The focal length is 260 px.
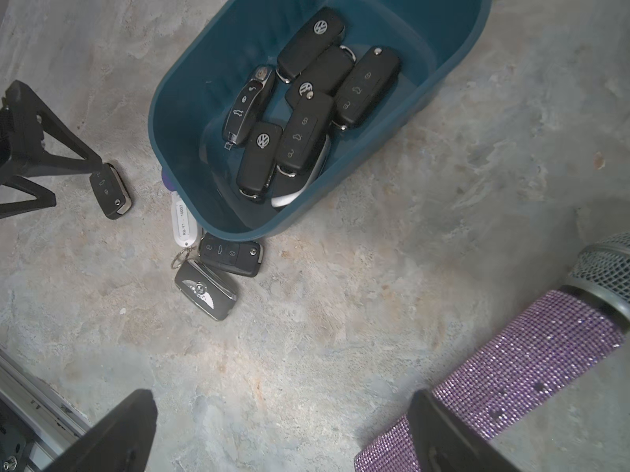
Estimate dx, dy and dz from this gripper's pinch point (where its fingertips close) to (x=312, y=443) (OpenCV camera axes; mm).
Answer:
(9, 121, 141)

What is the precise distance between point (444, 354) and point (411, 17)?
0.902 ft

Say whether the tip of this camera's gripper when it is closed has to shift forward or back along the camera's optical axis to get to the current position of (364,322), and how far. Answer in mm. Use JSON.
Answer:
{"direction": "forward", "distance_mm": 146}

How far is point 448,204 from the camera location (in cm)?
23.8

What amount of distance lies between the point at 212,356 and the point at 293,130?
0.726ft

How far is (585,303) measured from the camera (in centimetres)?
18.2

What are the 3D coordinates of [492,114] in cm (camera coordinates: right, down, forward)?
(14.2, -9.1, 24.1)

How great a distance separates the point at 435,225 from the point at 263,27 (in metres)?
0.231

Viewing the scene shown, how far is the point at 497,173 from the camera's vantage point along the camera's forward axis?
23.5cm

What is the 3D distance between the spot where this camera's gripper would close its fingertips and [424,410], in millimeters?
47

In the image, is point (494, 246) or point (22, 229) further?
point (22, 229)

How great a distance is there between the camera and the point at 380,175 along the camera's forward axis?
251mm

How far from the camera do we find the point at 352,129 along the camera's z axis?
0.255m

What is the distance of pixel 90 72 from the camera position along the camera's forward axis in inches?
13.27

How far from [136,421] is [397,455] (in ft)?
0.628

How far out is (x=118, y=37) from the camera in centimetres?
33.3

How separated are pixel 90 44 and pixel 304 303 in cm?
44.3

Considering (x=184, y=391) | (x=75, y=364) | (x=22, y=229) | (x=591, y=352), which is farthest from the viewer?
(x=22, y=229)

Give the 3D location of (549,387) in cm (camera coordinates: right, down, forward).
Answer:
(14.1, 8.7, 17.9)

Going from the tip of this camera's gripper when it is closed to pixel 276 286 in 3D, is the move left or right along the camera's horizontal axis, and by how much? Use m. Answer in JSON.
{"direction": "left", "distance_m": 0.027}

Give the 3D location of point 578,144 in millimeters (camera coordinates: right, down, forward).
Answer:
(193, -63, 228)

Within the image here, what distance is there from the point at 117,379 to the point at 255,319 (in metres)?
0.188

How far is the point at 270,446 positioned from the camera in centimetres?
23.9

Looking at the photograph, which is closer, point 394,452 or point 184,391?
point 394,452

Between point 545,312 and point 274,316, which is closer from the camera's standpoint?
point 545,312

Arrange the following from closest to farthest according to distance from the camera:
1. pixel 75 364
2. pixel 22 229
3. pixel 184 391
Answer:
pixel 184 391 → pixel 75 364 → pixel 22 229

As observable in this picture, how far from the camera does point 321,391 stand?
0.237 metres
